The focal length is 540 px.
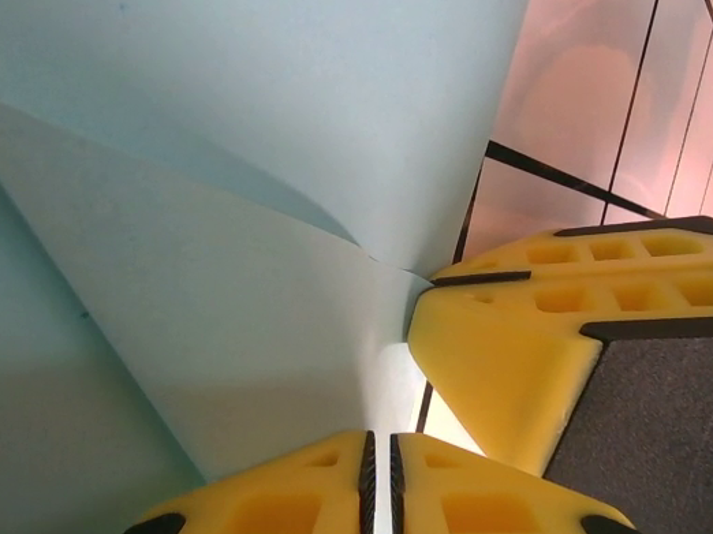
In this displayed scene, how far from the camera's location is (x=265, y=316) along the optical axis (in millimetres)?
86

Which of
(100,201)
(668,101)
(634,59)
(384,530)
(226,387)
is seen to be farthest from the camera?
(668,101)

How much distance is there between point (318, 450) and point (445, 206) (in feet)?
0.194

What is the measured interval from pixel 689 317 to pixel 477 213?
54mm

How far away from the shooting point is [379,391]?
11.4 centimetres

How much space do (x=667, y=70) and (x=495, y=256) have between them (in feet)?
0.517

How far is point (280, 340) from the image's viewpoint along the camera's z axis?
90mm

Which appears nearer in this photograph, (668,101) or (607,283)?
(607,283)

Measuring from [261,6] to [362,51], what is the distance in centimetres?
2.1

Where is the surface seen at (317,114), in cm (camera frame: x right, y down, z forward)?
(-0.6, -2.4, 8.4)

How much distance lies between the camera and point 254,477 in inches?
2.94

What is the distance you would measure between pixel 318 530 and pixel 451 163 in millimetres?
78

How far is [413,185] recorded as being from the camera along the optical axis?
0.106 m

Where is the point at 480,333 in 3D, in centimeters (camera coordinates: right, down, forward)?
(2.3, 1.2, 9.9)

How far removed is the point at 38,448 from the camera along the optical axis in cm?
6.5

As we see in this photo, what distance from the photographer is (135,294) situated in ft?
0.226

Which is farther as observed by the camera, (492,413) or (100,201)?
(492,413)

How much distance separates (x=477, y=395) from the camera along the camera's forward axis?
101mm

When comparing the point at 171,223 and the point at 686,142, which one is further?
the point at 686,142

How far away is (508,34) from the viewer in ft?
0.392

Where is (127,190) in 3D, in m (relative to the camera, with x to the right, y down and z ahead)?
(-0.027, -0.009, 0.065)

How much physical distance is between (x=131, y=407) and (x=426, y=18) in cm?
8.1

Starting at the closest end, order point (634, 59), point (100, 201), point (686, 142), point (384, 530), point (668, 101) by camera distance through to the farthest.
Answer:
point (100, 201)
point (384, 530)
point (634, 59)
point (668, 101)
point (686, 142)
